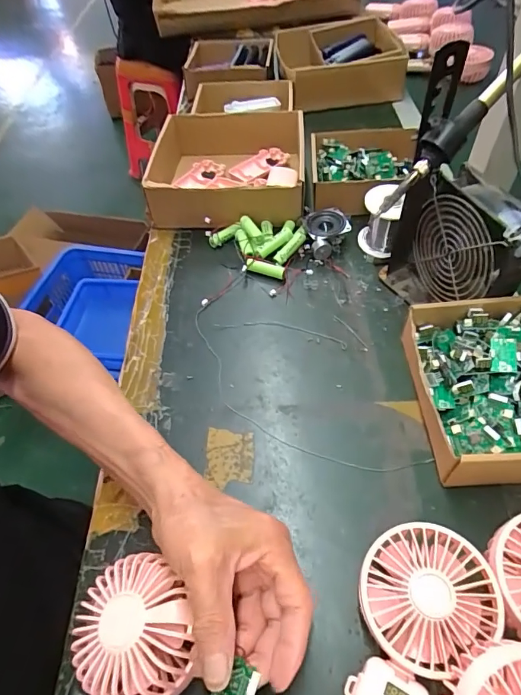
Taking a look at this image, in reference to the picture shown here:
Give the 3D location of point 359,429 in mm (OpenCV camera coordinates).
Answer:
(92, 76, 401)

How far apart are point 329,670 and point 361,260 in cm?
41.7

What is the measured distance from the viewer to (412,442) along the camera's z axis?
0.390 m

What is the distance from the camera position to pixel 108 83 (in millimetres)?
1965

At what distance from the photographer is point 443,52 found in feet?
1.065

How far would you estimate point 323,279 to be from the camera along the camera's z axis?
0.518 meters

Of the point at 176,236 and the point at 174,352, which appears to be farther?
the point at 176,236

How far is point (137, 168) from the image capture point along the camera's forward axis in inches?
70.20

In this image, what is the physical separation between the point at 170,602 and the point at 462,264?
387mm

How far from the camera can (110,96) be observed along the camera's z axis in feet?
6.542

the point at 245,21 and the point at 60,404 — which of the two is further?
the point at 245,21

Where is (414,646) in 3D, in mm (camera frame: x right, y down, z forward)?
(97, 188, 271)

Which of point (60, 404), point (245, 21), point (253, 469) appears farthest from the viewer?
point (245, 21)

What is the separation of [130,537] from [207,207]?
0.394 meters

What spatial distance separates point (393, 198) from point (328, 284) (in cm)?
14.5

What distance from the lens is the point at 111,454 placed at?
32.2cm

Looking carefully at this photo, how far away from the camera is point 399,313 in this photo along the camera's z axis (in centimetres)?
47.7

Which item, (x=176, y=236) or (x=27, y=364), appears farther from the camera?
(x=176, y=236)

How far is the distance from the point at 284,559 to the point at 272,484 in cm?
11.1

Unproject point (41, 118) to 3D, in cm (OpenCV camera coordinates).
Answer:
(-102.7, -107.0, 204.2)

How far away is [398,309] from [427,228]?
3.53 inches

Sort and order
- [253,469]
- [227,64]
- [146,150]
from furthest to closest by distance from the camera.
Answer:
[146,150], [227,64], [253,469]

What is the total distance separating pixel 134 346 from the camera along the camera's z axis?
47.9 centimetres
